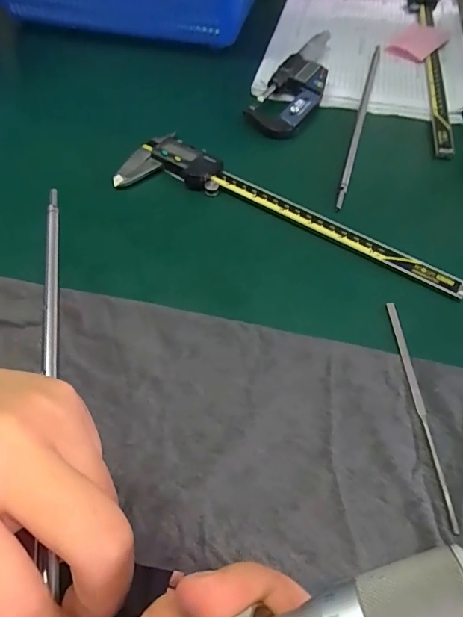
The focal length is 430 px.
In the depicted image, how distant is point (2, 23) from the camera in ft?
1.511

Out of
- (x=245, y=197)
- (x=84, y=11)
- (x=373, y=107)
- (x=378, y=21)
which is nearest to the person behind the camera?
(x=245, y=197)

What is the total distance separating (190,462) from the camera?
0.230 m

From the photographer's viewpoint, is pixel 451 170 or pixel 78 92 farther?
pixel 78 92

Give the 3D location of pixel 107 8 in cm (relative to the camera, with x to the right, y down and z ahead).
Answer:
(-13.6, -33.0, 47.2)

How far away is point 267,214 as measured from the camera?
1.133ft

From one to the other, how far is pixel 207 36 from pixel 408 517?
1.674ft

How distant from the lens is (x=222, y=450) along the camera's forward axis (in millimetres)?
233

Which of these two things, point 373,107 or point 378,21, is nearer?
point 373,107

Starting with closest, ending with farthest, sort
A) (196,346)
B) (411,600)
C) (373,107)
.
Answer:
(411,600) < (196,346) < (373,107)

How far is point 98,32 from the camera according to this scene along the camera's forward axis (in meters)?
0.499

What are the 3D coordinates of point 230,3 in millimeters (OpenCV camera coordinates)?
(-1, -324, 457)

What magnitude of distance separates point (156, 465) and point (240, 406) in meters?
0.056

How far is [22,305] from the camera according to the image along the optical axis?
0.286m

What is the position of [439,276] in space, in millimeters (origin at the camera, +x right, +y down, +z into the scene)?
(146, -23, 300)

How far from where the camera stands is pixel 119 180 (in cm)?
35.6

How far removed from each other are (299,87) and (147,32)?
0.207 meters

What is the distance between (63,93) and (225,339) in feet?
1.341

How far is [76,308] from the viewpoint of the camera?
28.0cm

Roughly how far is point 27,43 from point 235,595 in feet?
1.921

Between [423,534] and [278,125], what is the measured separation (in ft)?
1.100

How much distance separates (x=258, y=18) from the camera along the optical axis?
1.748ft
